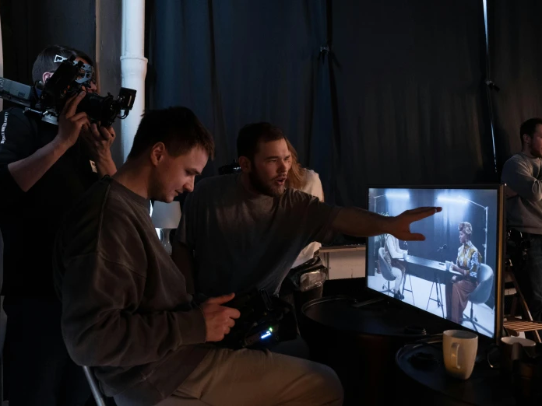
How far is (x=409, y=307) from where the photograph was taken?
167cm

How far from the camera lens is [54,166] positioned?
152cm

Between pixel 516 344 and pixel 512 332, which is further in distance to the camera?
pixel 512 332

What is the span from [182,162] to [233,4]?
2066mm

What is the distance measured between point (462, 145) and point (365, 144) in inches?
33.9

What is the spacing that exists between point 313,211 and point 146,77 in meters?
1.56

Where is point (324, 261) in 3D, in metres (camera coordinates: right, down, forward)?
(0.36, 0.40, 3.17)

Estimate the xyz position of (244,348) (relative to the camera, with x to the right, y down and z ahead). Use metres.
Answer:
(-0.07, 0.40, 1.27)

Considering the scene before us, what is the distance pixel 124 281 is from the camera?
1.02 metres

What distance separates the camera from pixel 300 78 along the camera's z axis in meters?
3.08

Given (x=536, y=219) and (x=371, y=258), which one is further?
(x=536, y=219)

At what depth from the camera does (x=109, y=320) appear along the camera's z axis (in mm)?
974

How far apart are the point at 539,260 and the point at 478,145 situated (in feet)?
3.16

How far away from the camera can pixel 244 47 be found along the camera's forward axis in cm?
295

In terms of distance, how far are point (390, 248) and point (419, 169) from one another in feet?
5.99

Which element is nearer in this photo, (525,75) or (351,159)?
(351,159)

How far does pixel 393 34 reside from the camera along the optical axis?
3.33 meters

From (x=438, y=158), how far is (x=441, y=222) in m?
2.15

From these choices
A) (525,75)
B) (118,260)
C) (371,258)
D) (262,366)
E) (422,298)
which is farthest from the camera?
(525,75)

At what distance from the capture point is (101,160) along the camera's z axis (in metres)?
1.64

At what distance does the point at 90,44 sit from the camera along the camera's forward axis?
8.32 ft

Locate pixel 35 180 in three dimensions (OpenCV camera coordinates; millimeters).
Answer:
(-700, -68, 1373)

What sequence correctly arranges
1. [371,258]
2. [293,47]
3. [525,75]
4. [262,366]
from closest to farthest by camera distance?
[262,366], [371,258], [293,47], [525,75]
